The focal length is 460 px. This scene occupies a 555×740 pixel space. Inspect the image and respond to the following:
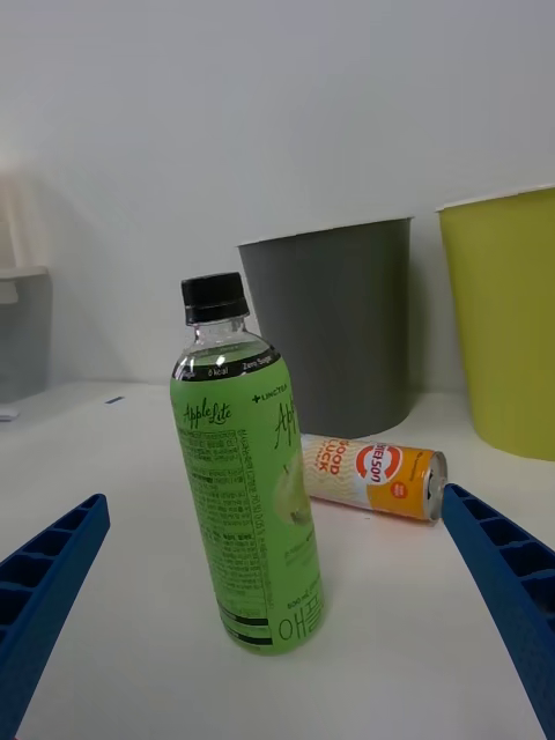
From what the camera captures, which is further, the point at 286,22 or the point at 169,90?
the point at 169,90

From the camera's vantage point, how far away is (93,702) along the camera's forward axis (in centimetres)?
23.9

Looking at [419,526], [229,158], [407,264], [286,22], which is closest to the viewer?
[419,526]

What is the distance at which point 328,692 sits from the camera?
224mm

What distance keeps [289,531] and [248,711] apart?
8.9 cm

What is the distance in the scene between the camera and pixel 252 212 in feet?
2.20

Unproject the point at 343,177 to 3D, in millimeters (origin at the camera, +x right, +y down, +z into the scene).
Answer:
(88, -251, 586)

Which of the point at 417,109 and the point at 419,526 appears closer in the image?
the point at 419,526

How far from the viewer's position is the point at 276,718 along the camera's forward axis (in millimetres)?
215

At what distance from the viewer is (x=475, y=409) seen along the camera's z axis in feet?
1.50

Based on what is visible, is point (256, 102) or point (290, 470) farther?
point (256, 102)

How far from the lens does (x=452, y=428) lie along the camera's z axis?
0.49 m

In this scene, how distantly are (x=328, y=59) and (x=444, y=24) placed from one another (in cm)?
13.5

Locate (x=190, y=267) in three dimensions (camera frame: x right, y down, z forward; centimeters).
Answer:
(-14.5, -17.5, 76.7)

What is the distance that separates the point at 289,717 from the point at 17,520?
348 mm

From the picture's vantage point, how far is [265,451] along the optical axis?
220 millimetres

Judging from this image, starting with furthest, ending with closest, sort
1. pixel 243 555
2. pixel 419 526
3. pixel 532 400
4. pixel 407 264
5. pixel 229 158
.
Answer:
pixel 229 158 > pixel 407 264 > pixel 532 400 > pixel 419 526 > pixel 243 555

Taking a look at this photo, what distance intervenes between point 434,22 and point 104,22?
522 mm

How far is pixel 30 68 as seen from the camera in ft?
2.66

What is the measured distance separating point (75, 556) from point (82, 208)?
87.4 centimetres

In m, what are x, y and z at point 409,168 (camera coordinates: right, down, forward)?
(0.161, -0.244, 0.542)

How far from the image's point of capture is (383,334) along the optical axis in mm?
487

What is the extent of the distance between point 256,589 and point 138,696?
8.6 cm
